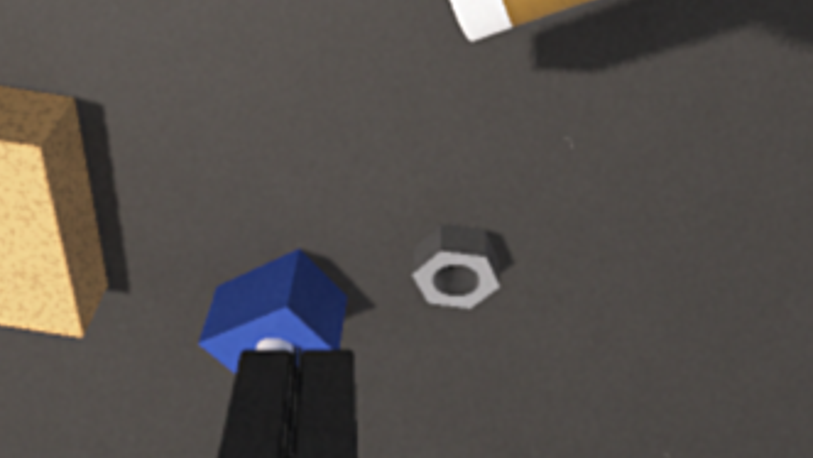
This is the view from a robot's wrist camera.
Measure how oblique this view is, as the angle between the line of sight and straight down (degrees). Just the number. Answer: 43
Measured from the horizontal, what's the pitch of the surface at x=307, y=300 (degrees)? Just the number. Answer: 90
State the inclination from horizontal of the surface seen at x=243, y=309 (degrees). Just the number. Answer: 89
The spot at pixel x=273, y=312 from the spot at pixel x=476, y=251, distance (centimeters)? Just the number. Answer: 10.7
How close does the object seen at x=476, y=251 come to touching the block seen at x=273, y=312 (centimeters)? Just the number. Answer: 5.1
